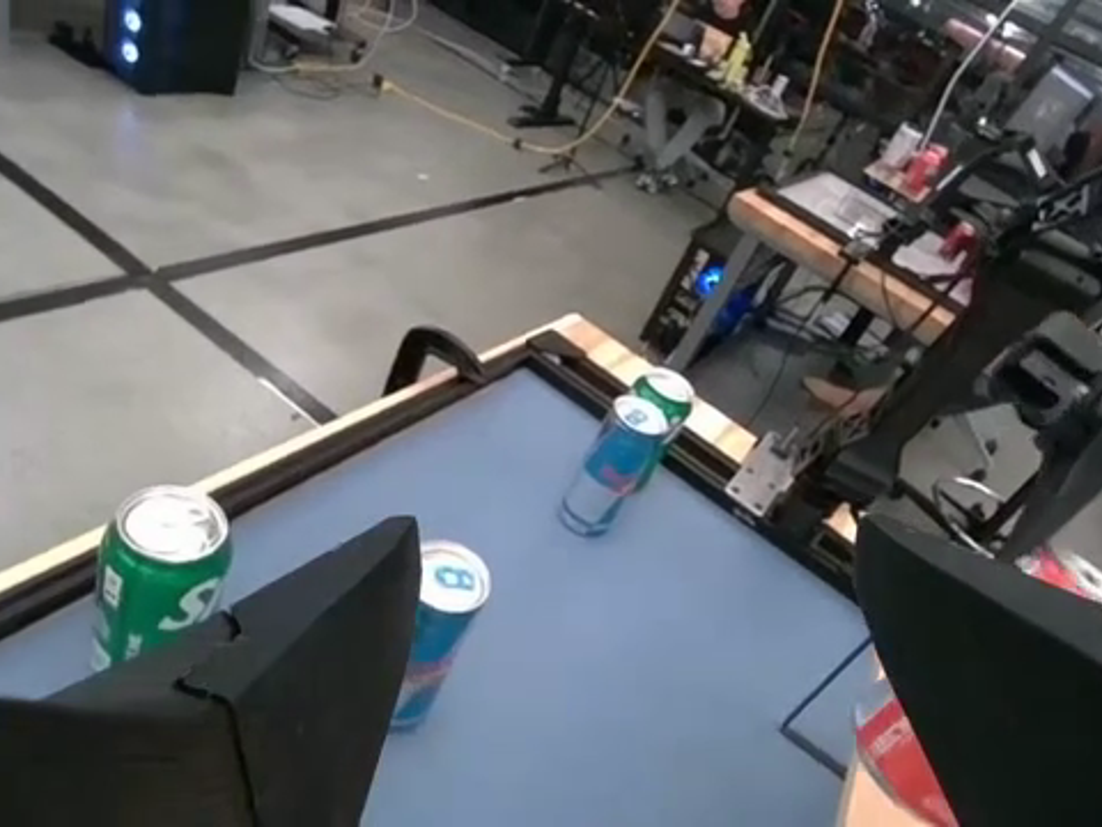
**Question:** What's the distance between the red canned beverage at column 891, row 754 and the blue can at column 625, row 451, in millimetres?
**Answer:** roughly 370 millimetres

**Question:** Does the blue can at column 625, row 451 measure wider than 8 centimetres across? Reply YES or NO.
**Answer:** NO.

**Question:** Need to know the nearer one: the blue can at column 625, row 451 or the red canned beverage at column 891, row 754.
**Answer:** The red canned beverage sits closer.

